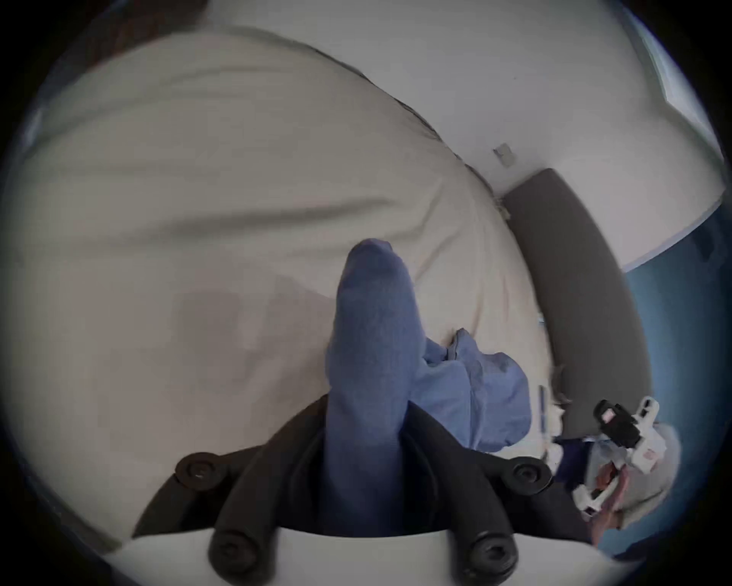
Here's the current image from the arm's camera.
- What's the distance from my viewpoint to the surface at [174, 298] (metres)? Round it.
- 0.12 metres
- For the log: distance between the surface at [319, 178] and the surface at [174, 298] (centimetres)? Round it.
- 23 centimetres
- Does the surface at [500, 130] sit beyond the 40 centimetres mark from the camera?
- Yes
